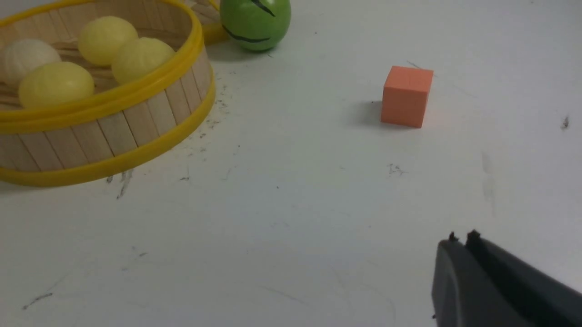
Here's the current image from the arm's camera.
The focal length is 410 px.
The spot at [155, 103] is 0.045 m above the table.
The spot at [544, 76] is 0.000 m above the table.
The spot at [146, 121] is 0.034 m above the table.
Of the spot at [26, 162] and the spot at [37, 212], the spot at [26, 162] is higher.
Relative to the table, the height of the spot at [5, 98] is 0.030 m.
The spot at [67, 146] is 0.035 m above the table.
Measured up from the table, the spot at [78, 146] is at 0.033 m.
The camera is 0.213 m above the table.
